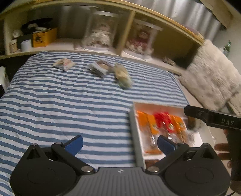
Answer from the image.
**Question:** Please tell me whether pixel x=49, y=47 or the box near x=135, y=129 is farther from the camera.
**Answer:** pixel x=49, y=47

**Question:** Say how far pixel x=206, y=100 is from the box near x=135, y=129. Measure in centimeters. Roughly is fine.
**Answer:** 53 centimeters

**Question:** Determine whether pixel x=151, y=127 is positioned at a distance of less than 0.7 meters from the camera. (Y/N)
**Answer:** Y

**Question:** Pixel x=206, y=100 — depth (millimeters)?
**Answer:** 509 millimeters

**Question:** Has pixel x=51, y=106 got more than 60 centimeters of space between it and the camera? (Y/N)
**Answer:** N

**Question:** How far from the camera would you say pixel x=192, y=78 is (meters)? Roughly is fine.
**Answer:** 0.53 meters

